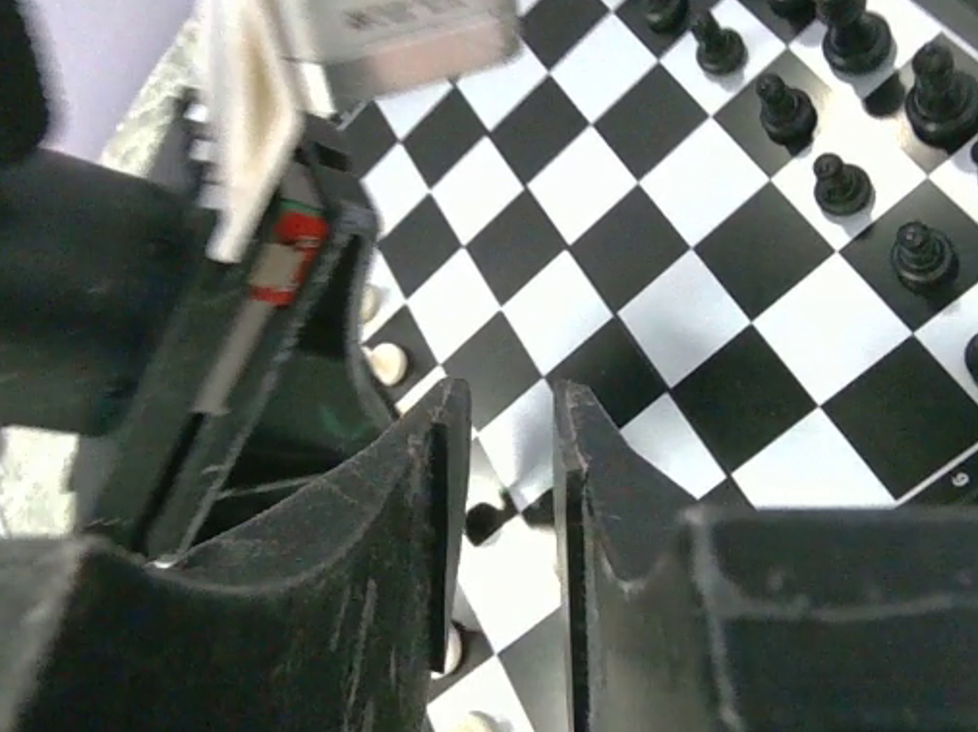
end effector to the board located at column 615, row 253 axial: 11 centimeters
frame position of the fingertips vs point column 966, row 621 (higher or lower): higher
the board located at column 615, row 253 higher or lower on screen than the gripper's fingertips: higher
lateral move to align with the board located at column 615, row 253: 3 centimeters to the right
